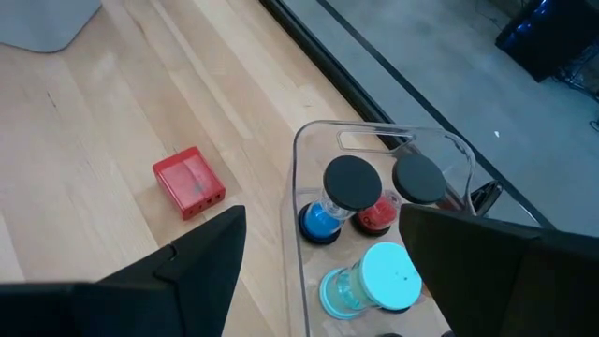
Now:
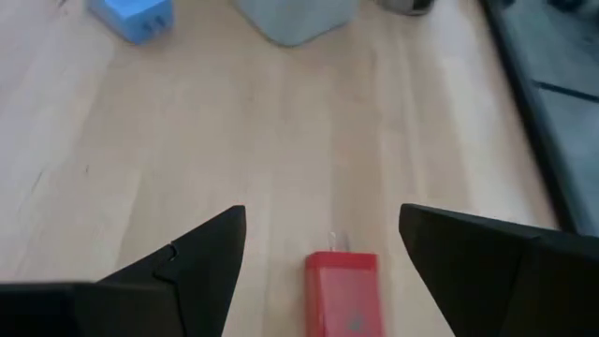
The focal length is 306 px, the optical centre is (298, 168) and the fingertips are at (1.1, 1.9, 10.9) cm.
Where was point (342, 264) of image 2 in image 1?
[172, 162]
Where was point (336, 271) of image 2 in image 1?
[171, 168]
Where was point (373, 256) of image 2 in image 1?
[194, 148]
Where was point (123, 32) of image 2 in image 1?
out of view
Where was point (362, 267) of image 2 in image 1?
[188, 156]
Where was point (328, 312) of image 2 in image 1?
[177, 190]
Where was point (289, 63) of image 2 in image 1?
[71, 62]
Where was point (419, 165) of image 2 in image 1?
[210, 81]
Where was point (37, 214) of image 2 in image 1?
out of view
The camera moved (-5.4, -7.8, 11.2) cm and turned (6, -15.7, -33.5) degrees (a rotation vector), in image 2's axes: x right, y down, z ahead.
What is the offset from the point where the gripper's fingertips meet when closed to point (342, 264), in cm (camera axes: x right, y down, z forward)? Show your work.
Match in image 1: (172, 162)
Lens distortion: small
Corrected for the turn = (172, 162) rotated by (-6, 15.7, 33.5) degrees = (272, 151)
Shift in y = 151 - 264 = -113 px
Pixels from centre = 151 - 168 = -17 px
Depth = (focal length * move down - pixels from centre * move ahead) / shift = (306 * (-7.8) - (-17) * 11.2) / (-113) = (-2386.8 - (-190.4)) / (-113) = -2196.4 / (-113) = 19.4 cm
Right of the camera = (x - centre x) * depth / focal length = (342 - 298) * 19.4 / 306 = 2.8 cm
Down from the camera = (y - centre y) * depth / focal length = (264 - 168) * 19.4 / 306 = 6.1 cm
From the fingertips = (right, down, depth) - fingertips = (2.8, 6.1, 19.4) - (1.1, 1.9, 10.9) = (1.7, 4.2, 8.5) cm
Between the fingers? no
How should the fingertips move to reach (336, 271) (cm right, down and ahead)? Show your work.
Match in image 1: (171, 168)
Lens distortion: small
Corrected for the turn = (171, 168) rotated by (-6, 15.7, 33.5) degrees = (268, 155)
Shift in y = 155 - 271 = -116 px
Pixels from centre = 155 - 168 = -13 px
Depth = (focal length * move down - pixels from centre * move ahead) / shift = (306 * (-7.8) - (-13) * 11.2) / (-116) = (-2386.8 - (-145.6)) / (-116) = -2241.2 / (-116) = 19.3 cm
Right of the camera = (x - centre x) * depth / focal length = (336 - 298) * 19.3 / 306 = 2.4 cm
Down from the camera = (y - centre y) * depth / focal length = (271 - 168) * 19.3 / 306 = 6.5 cm
From the fingertips = (right, down, depth) - fingertips = (2.4, 6.5, 19.3) - (1.1, 1.9, 10.9) = (1.3, 4.6, 8.4) cm
Between the fingers? no
